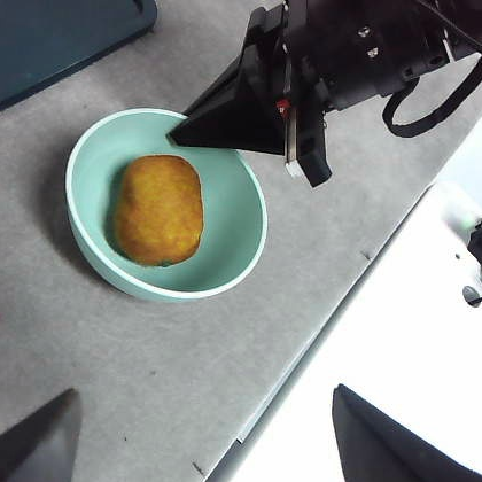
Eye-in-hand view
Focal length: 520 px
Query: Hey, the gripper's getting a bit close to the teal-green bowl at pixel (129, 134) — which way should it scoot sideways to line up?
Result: Left.
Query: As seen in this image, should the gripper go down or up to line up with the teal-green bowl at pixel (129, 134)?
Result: Up.
